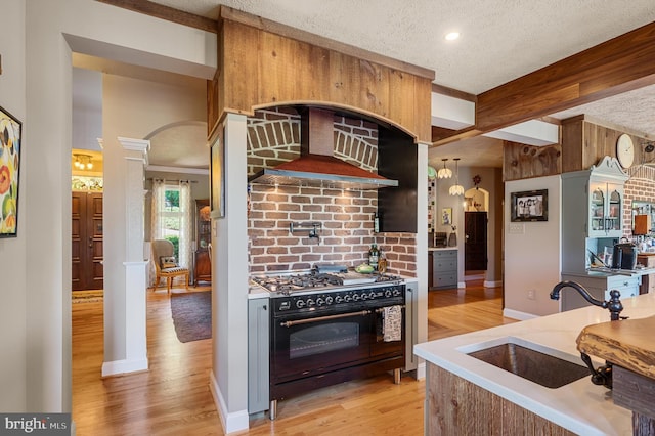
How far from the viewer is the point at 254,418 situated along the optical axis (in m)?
2.27

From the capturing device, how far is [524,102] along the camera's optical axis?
117 inches

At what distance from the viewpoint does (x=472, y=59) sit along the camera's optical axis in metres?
2.69

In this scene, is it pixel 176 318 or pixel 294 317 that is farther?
pixel 176 318

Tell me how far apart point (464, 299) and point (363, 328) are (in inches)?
163

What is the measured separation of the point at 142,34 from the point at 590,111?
4.55 meters

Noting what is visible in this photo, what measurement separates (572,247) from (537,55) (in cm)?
260

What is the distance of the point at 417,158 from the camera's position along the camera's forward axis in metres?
2.91

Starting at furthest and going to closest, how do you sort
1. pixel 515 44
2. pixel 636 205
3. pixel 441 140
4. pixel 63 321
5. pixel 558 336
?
1. pixel 636 205
2. pixel 441 140
3. pixel 515 44
4. pixel 63 321
5. pixel 558 336

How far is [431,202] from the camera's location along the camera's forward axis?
731cm

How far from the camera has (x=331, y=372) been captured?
8.07 feet

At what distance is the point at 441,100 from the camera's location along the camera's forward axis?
127 inches

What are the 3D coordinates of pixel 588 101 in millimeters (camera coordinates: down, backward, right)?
(-956, -2695, 2152)

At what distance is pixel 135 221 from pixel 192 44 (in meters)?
1.75

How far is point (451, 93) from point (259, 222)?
90.0 inches

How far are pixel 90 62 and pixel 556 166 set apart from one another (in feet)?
17.0

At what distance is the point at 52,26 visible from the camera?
1.81 m

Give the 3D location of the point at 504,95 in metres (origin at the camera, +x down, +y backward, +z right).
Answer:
(-1.18, -3.15, 1.70)

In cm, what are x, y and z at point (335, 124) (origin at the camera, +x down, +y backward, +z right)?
(-88, -306, 7)

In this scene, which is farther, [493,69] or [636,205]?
[636,205]

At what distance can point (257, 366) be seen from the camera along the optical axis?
7.27ft

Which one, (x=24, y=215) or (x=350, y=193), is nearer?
(x=24, y=215)

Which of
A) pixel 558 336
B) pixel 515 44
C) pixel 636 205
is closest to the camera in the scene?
pixel 558 336
